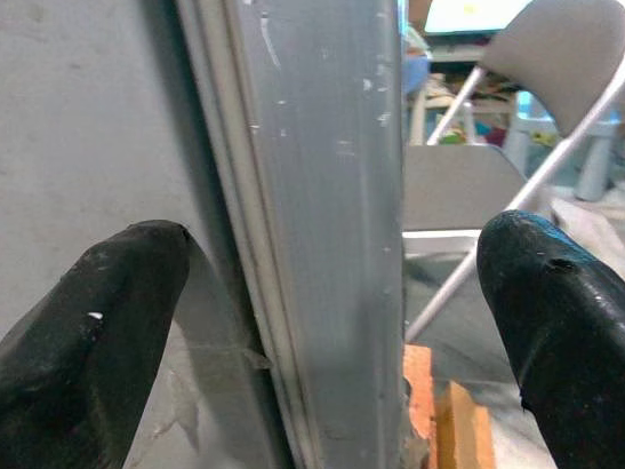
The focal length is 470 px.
**How far from the camera would you say the spot at pixel column 41, row 323 is?
A) 3.4 cm
B) 6.4 cm
C) 1.8 cm**
B

**What's the distance between the spot at pixel column 203, row 270 and the spot at pixel column 42, row 128?
A) 2.2 cm
B) 4.4 cm
C) 1.1 cm**
B

**Need depth of the spot at pixel column 325, row 240 from the camera.
A) 18.5 cm
B) 6.4 cm
C) 31.6 cm
D) 10.9 cm**
D

